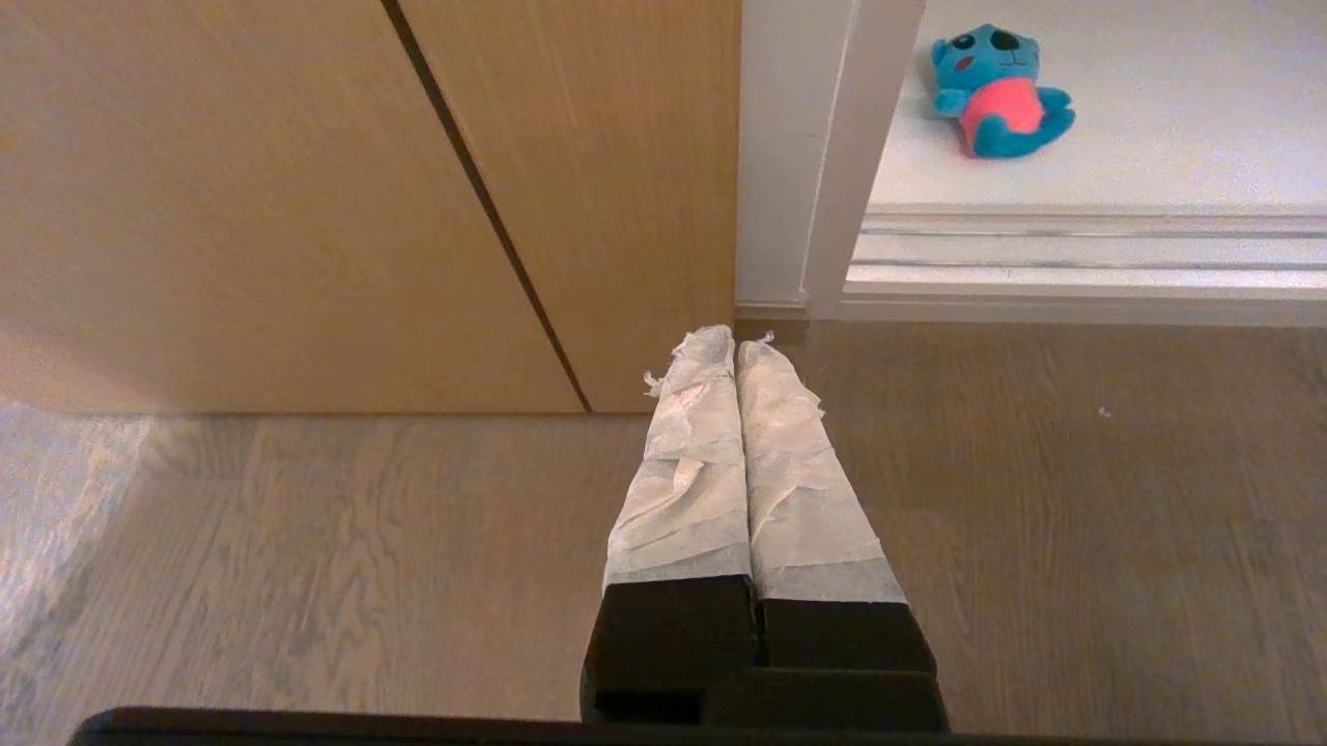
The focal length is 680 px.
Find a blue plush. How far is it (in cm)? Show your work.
Location: (1016, 115)
Edge pixels: (951, 117), (1039, 64)
Size in the image = √((1039 - 951)² + (117 - 64)²) = 103 px
True size ≈ 11.2 cm
Distance from the camera = focal length × true size / size in the image = 680 × 11.2 / 103 = 73.9 cm
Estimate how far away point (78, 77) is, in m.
0.345
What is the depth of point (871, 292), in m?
0.767
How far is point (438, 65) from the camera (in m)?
0.335
